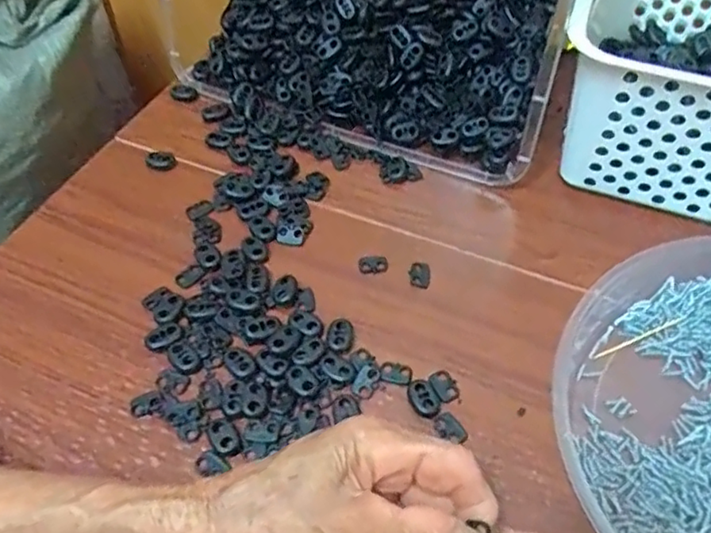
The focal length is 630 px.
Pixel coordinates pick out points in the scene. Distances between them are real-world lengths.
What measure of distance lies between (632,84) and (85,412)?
366 millimetres

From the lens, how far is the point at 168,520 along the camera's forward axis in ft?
0.84

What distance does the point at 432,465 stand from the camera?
0.27 meters

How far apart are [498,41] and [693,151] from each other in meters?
0.17

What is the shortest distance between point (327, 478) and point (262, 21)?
422 millimetres

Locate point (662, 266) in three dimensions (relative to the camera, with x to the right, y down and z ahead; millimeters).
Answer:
(189, 0, 384)

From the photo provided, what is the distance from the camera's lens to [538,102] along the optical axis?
0.41 m

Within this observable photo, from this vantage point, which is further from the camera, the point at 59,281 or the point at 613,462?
the point at 59,281

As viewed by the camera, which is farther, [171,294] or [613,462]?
[171,294]

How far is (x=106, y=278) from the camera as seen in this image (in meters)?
0.41

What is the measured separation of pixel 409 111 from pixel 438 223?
0.10 m

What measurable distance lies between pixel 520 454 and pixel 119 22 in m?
1.31

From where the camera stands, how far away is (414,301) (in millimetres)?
399

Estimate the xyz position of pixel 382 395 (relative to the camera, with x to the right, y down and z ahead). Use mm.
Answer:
(15, 72, 353)

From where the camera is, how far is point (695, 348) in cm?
36.4

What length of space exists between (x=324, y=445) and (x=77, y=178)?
1.067ft

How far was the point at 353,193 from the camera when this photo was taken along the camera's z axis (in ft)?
1.52

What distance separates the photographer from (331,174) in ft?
1.57

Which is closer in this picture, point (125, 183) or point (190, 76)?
point (125, 183)

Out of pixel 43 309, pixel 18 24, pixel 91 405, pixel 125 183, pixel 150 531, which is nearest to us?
pixel 150 531

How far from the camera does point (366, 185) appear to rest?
468 millimetres

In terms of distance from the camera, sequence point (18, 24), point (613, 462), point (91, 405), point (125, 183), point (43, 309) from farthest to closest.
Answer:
point (18, 24) → point (125, 183) → point (43, 309) → point (91, 405) → point (613, 462)

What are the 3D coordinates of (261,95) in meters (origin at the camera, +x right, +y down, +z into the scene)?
(-0.078, -0.141, 0.525)
